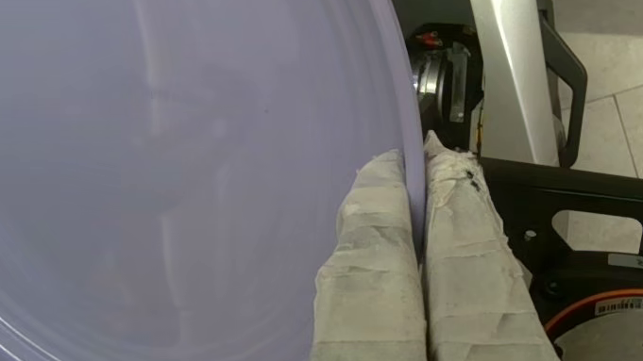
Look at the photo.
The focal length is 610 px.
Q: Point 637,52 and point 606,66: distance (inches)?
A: 2.0 in
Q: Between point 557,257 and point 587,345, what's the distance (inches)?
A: 1.8 in
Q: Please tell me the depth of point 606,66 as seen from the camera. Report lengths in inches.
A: 38.7 in
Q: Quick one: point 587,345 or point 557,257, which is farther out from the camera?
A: point 557,257
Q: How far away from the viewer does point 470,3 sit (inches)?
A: 32.0 in
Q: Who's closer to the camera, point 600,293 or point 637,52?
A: point 600,293
